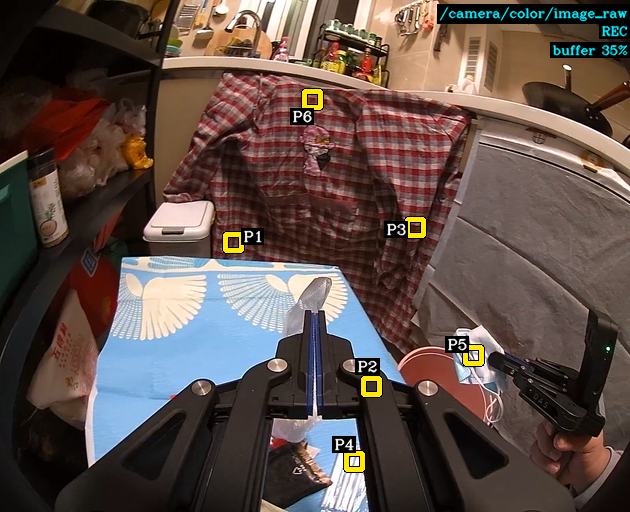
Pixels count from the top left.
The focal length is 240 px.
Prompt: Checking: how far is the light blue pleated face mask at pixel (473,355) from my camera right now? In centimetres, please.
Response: Around 22.3cm.

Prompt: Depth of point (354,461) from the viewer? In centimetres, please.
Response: Around 21.8cm.

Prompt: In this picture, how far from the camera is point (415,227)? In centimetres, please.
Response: Around 57.5cm.

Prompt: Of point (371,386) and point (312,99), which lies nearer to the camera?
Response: Point (371,386).

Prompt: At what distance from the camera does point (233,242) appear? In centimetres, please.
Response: Around 82.8cm.

